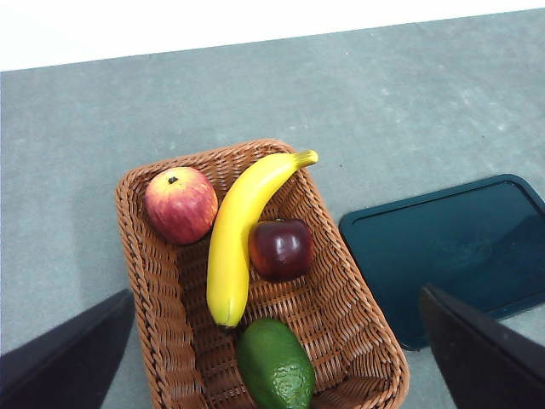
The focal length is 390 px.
- banana position in the image: (243, 226)
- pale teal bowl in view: nope
- the red apple @ (180, 204) / the spot at pixel (513, 59) distance (m): 0.653
- dist the spot at pixel (361, 308) to the dark purple-brown fruit @ (281, 249) (m): 0.088
